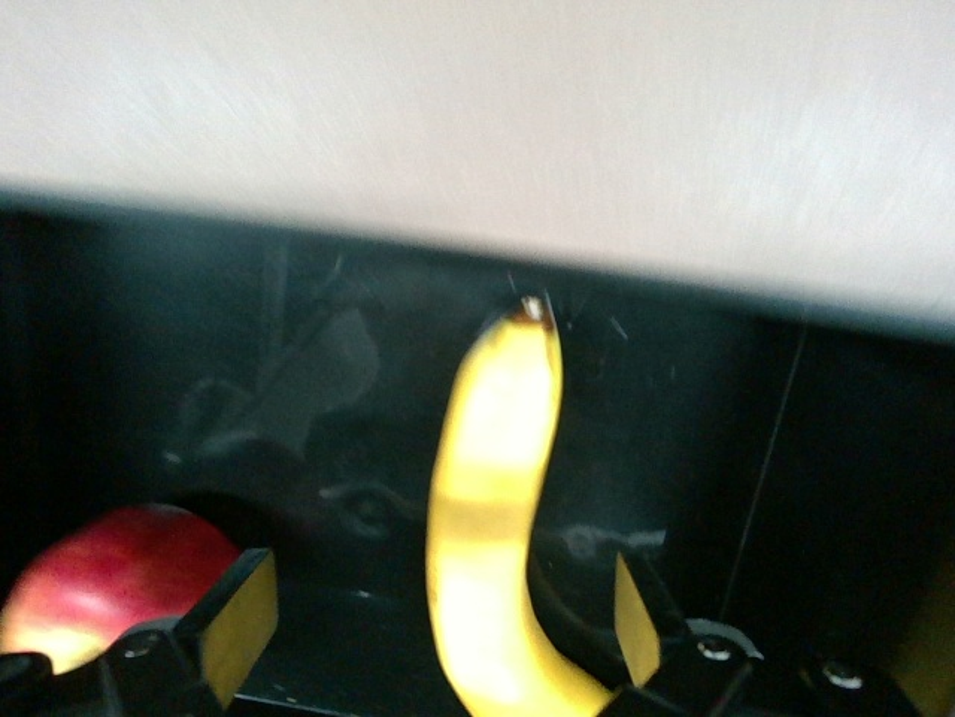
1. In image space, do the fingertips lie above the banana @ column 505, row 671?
Yes
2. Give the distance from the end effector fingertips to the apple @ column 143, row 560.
About 11.1 centimeters
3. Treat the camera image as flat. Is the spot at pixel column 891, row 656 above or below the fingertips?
Below
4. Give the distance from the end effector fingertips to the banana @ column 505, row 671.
About 6.3 centimeters
